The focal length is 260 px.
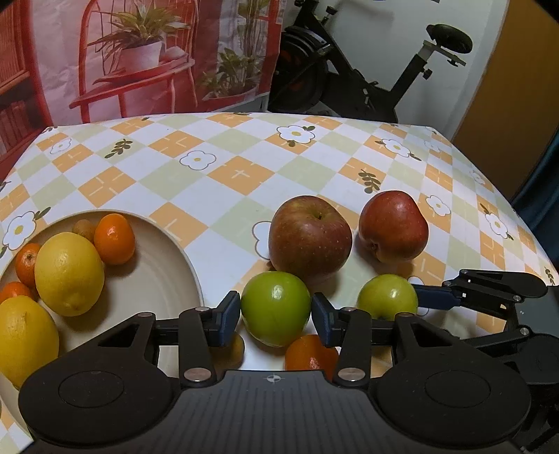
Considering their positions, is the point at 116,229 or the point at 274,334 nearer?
the point at 274,334

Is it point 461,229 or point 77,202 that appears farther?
point 461,229

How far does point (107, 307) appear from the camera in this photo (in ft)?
0.53

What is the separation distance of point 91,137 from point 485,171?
1.08 meters

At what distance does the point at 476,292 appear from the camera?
0.15m

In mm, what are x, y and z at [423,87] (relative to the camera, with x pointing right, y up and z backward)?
(792, 793, -1060)

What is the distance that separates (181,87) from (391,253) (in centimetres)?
88.4

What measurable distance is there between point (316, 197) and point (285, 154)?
0.502 ft

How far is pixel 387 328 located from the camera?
0.10 m

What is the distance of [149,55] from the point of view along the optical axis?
57.7 cm

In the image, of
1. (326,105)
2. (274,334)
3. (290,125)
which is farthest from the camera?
(326,105)

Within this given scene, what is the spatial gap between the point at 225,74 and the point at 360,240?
974 mm

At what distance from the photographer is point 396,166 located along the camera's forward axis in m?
0.36

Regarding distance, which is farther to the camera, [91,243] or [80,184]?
[80,184]

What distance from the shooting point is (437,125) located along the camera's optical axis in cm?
114.5

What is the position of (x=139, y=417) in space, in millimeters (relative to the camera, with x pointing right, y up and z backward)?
(-29, -40, -41)

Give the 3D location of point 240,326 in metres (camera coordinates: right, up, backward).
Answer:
(-0.024, -0.064, -0.177)

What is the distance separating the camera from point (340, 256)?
0.18 metres

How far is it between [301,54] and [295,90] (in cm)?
21.0

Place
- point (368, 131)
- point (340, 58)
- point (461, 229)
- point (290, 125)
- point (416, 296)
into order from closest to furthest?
point (416, 296) → point (461, 229) → point (290, 125) → point (368, 131) → point (340, 58)

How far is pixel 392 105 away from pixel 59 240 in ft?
4.12

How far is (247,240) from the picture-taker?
22.9cm

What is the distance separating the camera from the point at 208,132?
340 millimetres
